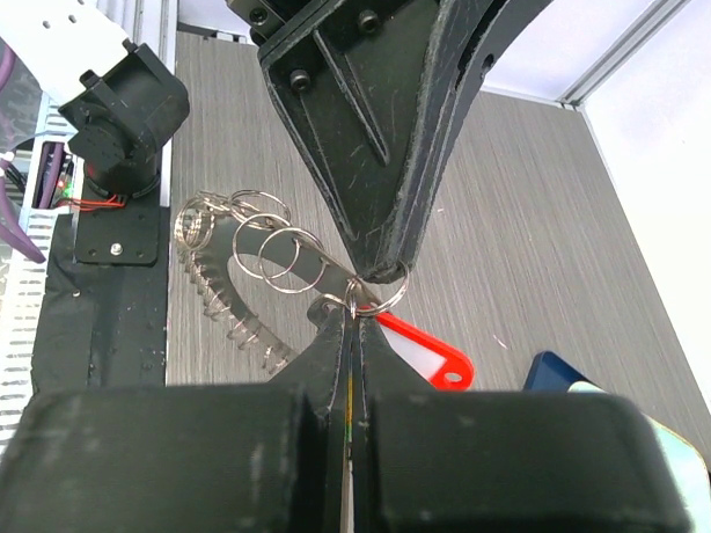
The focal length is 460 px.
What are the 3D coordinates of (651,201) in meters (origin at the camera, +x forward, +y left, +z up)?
(0.729, -0.485, 0.107)

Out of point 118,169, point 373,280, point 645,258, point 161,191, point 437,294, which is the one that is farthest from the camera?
point 645,258

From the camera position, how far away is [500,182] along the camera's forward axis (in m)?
0.662

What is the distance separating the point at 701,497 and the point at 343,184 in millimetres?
619

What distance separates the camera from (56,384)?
0.367m

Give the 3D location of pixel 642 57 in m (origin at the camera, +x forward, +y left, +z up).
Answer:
(0.750, -0.485, 0.353)

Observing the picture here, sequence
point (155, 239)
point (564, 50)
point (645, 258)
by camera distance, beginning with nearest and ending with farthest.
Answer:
1. point (155, 239)
2. point (645, 258)
3. point (564, 50)

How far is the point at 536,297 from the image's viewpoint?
591 millimetres

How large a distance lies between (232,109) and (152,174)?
15.4 centimetres

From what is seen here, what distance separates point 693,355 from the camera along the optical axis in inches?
25.45

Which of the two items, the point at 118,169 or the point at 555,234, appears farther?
the point at 555,234

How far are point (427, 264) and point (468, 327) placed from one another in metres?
0.088

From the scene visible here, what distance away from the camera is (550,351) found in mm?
549

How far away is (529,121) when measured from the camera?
2.472ft

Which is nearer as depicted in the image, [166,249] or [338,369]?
[338,369]

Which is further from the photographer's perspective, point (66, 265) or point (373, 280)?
point (66, 265)

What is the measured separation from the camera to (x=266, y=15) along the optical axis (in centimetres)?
14.5

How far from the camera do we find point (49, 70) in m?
0.322

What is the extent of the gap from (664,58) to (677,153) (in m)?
0.162

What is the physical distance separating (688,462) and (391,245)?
0.600 metres

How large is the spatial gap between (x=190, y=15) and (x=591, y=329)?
695mm

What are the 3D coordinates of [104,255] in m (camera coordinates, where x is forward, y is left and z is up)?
(0.420, 0.232, 0.010)

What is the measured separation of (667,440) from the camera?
0.535 m
